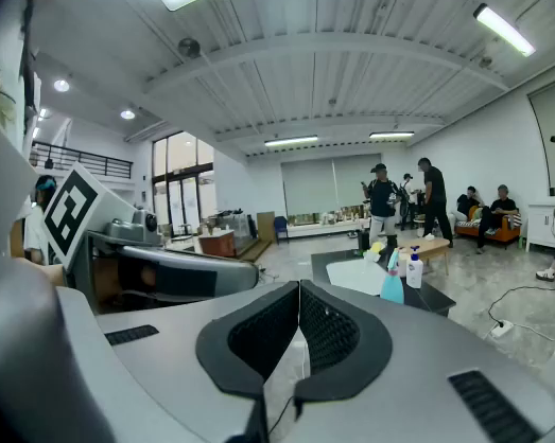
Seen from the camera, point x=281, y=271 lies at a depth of 274 centimetres.
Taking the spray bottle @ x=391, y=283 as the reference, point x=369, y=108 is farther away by 195 centimetres.
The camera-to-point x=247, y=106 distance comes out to 231 centimetres.
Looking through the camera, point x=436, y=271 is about 153 centimetres away.
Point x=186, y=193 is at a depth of 534 centimetres.
